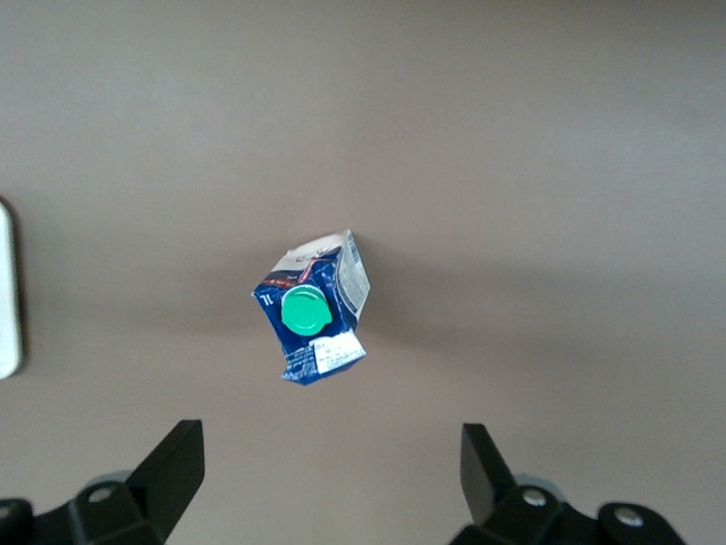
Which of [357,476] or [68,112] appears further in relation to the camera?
[357,476]

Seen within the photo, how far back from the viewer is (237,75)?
448 millimetres

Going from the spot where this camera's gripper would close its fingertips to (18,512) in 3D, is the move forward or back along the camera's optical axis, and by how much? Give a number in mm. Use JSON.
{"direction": "back", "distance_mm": 58}

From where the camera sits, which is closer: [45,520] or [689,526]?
[45,520]

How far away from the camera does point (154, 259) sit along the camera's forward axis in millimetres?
489

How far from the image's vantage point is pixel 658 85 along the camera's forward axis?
44.8cm

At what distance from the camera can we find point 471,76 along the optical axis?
0.447m

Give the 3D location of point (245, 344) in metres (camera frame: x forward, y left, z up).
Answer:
(0.510, 0.140, -0.082)

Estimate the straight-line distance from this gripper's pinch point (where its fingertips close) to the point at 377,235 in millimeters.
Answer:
335

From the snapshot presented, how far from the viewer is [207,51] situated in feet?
1.453

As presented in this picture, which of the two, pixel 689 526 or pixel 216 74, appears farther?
pixel 689 526

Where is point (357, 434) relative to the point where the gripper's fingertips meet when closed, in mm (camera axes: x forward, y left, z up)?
(370, -1, -135)

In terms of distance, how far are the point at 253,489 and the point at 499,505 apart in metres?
0.527

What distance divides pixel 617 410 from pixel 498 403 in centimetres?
14.6

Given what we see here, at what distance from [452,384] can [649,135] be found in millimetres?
345

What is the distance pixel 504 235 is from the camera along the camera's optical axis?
48.1cm

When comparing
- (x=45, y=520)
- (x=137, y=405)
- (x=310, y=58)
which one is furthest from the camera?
(x=137, y=405)

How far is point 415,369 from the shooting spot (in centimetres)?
51.5

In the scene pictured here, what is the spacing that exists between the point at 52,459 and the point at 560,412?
63.0cm

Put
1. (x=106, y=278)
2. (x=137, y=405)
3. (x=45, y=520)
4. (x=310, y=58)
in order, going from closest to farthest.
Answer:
(x=45, y=520) → (x=310, y=58) → (x=106, y=278) → (x=137, y=405)

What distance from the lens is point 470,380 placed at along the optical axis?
518mm

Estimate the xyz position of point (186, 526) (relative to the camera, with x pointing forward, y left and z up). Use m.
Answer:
(0.564, 0.232, -0.327)

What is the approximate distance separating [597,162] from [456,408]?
12.48 inches

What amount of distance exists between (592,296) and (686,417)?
0.657 ft

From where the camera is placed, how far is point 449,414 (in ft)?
1.729

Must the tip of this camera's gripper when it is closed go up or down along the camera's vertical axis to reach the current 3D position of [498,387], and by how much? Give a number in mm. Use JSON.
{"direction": "down", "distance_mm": 75}

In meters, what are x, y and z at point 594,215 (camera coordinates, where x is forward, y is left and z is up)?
(0.476, -0.250, 0.064)
